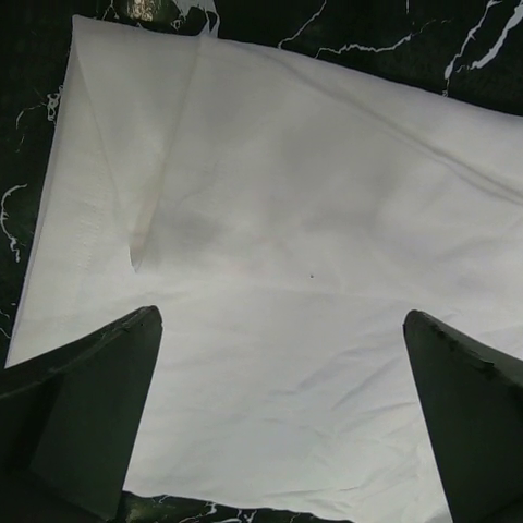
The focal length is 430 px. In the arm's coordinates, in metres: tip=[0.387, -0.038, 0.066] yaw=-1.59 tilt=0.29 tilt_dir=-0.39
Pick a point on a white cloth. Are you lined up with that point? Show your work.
White cloth: pixel (292, 201)
Where the gripper would land: (271, 243)
Error right in the picture ~ 0.010 m
Error up in the picture ~ 0.021 m
Picture right, in the arm's axes = (cos(yaw), sin(yaw)) = (cos(-1.59), sin(-1.59)) = (-0.019, -1.000)
Picture up, in the arm's axes = (-sin(yaw), cos(yaw)) = (1.000, -0.019)
Move = error right * picture right + error up * picture up = 0.010 * (-0.019, -1.000) + 0.021 * (1.000, -0.019) = (0.021, -0.010) m
Goal = tip + move = (0.387, -0.038) + (0.021, -0.010) = (0.408, -0.048) m
Length of the move = sqrt(0.021**2 + (-0.010)**2) = 0.023 m
Lined up (within 0.02 m)? 0.023 >= 0.02, so no
